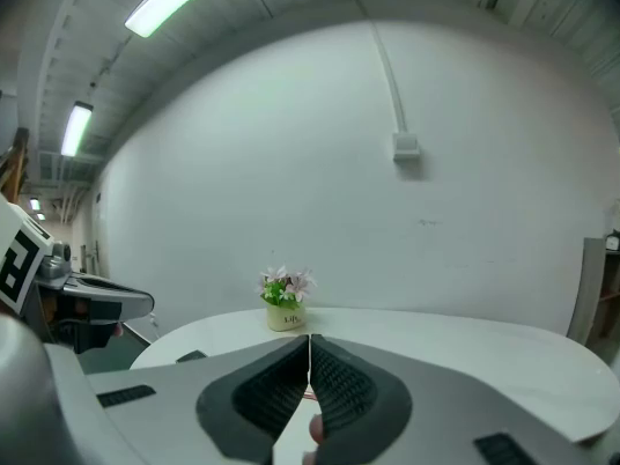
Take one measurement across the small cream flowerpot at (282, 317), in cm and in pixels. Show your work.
Real size ≈ 12.0 cm
Endpoints: (265, 317), (305, 317)
Size in pixels = 305 − 265 = 40 px
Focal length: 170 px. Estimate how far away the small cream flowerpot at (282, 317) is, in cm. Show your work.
Distance from the camera = focal length × real size ÷ size in pixels = 170 × 12.0 ÷ 40 = 51.0 cm
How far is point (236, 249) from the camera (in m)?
0.752
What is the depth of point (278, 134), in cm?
64.9
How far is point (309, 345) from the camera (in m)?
0.104
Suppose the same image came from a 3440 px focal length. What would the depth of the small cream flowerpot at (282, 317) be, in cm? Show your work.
Distance from the camera = focal length × real size ÷ size in pixels = 3440 × 12.0 ÷ 40 = 1032.0 cm
